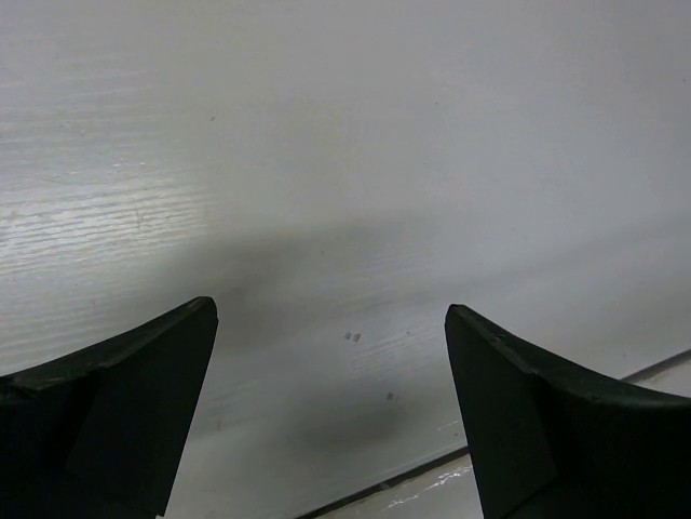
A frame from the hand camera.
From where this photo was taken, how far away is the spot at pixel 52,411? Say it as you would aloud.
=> seven centimetres
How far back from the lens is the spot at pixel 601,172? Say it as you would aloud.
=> twenty-eight centimetres
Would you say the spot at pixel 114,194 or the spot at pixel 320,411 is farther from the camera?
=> the spot at pixel 320,411
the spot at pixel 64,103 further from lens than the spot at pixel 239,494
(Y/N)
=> N
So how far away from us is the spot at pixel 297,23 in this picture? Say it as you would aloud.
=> twenty-one centimetres
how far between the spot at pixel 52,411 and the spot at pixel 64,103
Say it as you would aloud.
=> sixteen centimetres
